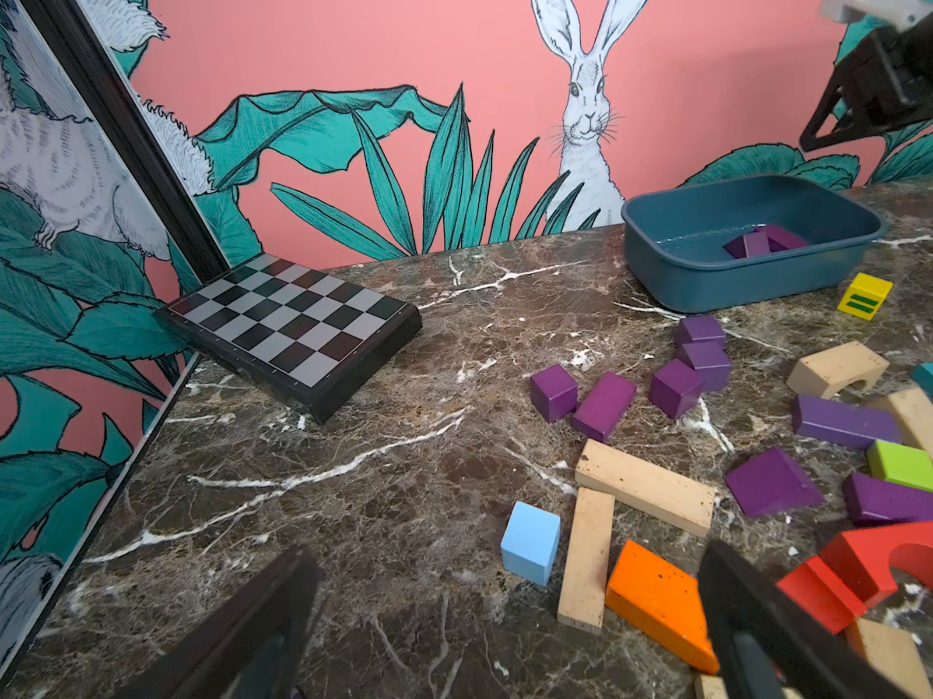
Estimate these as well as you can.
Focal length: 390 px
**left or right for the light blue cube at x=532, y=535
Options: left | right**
right

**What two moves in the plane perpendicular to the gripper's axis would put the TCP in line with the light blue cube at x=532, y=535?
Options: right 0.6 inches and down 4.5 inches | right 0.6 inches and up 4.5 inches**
right 0.6 inches and down 4.5 inches

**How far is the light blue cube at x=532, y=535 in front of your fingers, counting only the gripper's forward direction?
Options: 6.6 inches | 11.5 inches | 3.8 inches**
3.8 inches

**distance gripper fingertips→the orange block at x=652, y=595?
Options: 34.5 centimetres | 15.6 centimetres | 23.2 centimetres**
15.6 centimetres

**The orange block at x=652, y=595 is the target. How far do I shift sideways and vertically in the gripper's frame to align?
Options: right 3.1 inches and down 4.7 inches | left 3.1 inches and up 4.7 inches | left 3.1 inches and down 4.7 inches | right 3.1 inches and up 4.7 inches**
right 3.1 inches and down 4.7 inches

